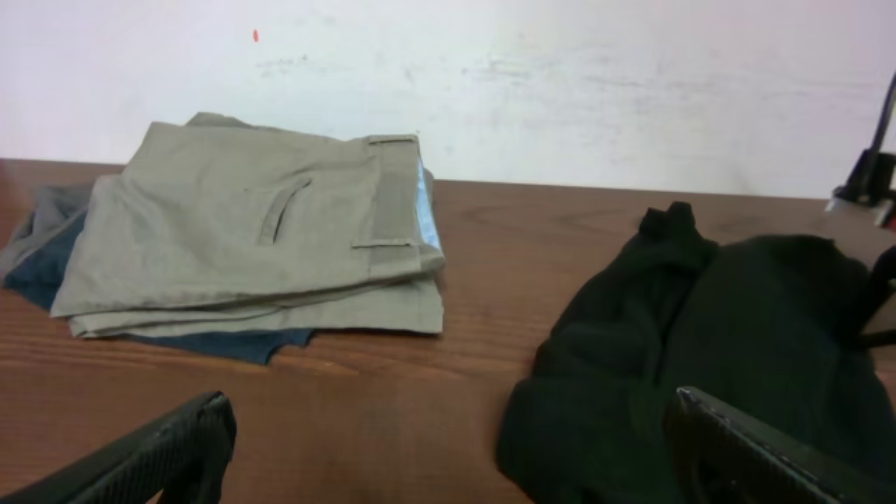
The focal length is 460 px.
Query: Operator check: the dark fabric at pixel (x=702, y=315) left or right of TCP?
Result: right
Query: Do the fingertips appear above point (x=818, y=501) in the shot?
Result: yes
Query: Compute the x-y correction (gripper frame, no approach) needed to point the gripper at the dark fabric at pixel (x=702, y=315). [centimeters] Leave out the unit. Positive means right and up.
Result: (19.6, -12.8)
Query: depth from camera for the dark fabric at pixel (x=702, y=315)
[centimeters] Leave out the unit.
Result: 35.4
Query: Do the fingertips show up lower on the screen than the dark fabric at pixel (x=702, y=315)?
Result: yes
